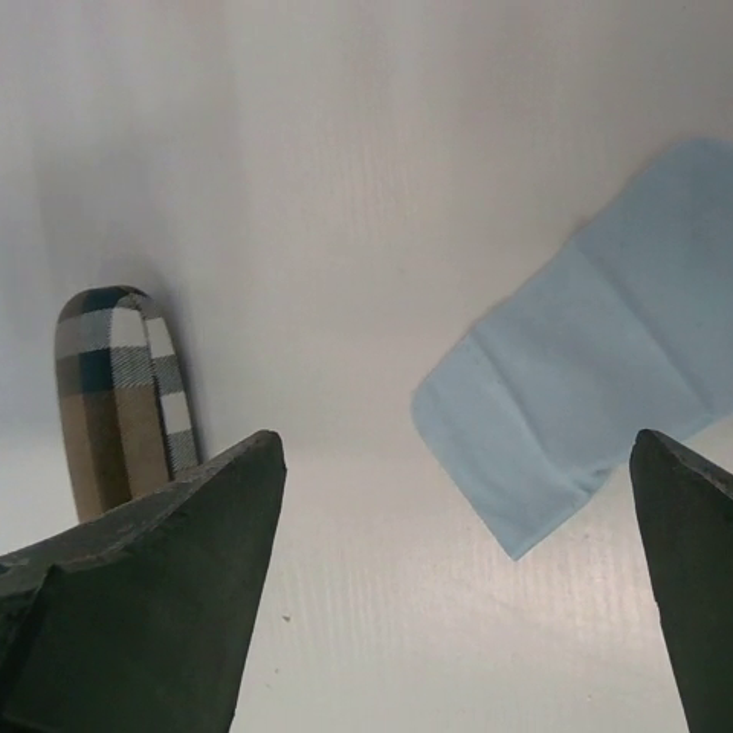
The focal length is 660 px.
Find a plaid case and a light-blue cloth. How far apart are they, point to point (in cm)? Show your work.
Plaid case: pixel (124, 405), depth ≈ 26.3 cm
Light-blue cloth: pixel (695, 297), depth ≈ 18.4 cm
Difference in the image plane ≈ 20.5 cm
Depth difference = 26.3 - 18.4 = 7.9 cm
Straight-line distance = √(difference in the image plane² + depth difference²) = √(20.5² + 7.9²) = 22.0 cm
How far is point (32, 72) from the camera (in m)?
0.327
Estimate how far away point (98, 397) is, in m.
0.265
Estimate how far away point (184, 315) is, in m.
0.289
